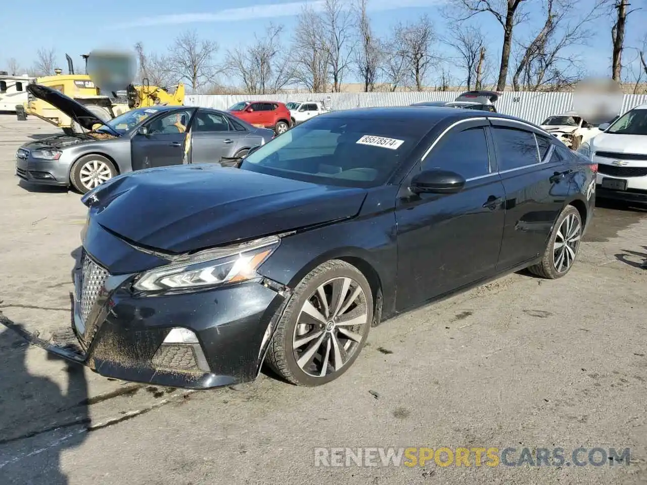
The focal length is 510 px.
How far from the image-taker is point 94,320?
8.75 ft

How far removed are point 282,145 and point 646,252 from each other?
4849mm

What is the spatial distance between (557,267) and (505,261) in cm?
117

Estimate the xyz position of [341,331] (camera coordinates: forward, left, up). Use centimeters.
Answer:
(306, -11, -54)

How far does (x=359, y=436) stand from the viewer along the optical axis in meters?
2.62

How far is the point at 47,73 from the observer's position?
222 ft

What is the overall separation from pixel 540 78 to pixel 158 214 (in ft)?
112

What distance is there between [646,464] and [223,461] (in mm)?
2063

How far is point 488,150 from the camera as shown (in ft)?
13.4

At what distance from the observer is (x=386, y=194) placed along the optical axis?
325 cm

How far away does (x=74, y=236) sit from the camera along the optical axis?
622 centimetres

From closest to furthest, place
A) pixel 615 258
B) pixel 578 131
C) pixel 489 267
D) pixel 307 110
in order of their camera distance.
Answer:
1. pixel 489 267
2. pixel 615 258
3. pixel 578 131
4. pixel 307 110

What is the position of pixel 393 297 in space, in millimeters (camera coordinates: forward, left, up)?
(3326, -460, -360)

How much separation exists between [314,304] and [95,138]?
24.0ft

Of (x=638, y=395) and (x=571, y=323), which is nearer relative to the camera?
(x=638, y=395)

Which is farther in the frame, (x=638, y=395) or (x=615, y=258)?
(x=615, y=258)

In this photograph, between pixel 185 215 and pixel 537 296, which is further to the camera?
pixel 537 296

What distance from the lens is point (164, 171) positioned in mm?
3814

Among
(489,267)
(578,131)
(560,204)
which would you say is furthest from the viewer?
(578,131)

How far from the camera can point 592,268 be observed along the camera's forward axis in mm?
5629

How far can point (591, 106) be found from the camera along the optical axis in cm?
1431

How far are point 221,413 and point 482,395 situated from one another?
1.54 meters

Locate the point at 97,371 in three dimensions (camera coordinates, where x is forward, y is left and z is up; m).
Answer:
(2.61, 1.16, -0.67)
